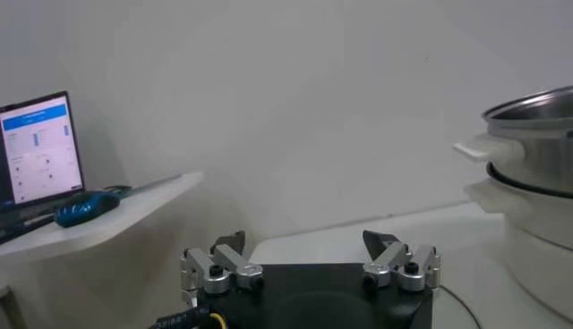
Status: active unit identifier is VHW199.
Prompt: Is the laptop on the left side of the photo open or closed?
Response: The laptop is open.

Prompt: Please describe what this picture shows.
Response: The picture shows a robotic gripper with two metallic jaws in the foreground, a raised white surface holding a laptop and a blue and black object on the left, stacked cookware with light-coloured handles on the right, and a plain pale wall behind them.

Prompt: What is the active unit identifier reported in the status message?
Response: The active unit identifier is VHW199.

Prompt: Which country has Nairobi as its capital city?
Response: Nairobi is the capital city of Kenya.

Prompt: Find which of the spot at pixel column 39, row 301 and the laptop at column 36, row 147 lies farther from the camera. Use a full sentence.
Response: Comparing the spot at pixel column 39, row 301 with the laptop at column 36, row 147, the object at greater depth is the spot at pixel column 39, row 301.

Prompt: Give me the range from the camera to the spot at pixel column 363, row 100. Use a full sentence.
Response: From where the picture was taken, the spot at pixel column 363, row 100 is about 64 cm away.

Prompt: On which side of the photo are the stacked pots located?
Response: The stacked pots are located on the right side of the photo.

